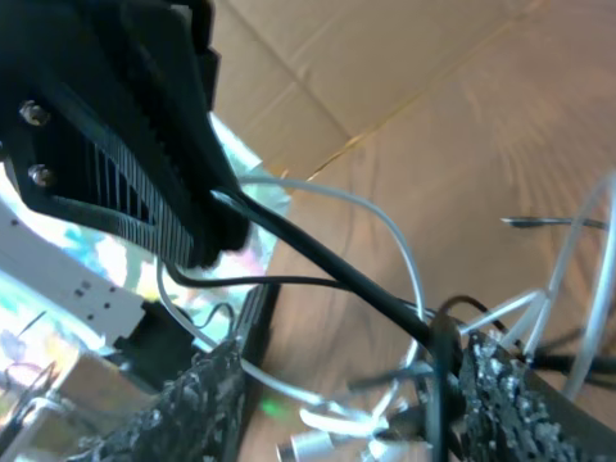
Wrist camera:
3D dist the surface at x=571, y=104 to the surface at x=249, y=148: 683 millimeters.
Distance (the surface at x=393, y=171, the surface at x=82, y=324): 472 millimeters.
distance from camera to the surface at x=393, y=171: 667 millimeters.
